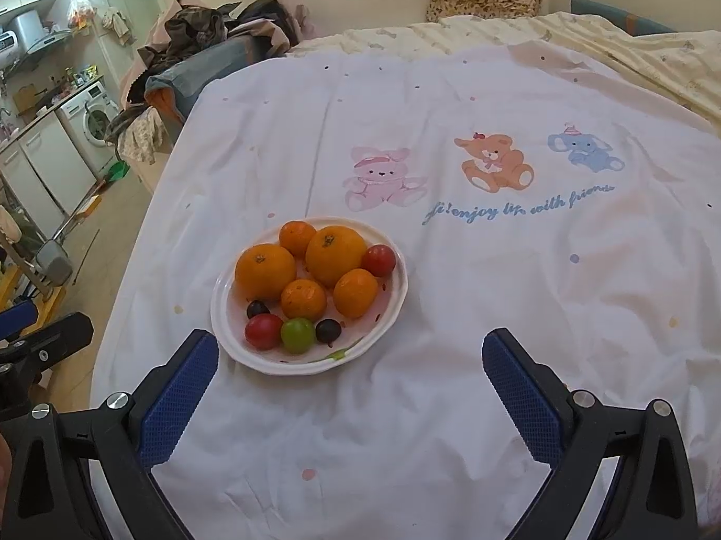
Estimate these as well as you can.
[request] The white plate at pixel (233, 339): which way does the red tomato at pixel (378, 259) have to move to get there, right or left?
[reply] left
[request] Is the red tomato at pixel (378, 259) less than 50 mm wide? (yes/no)
[reply] yes
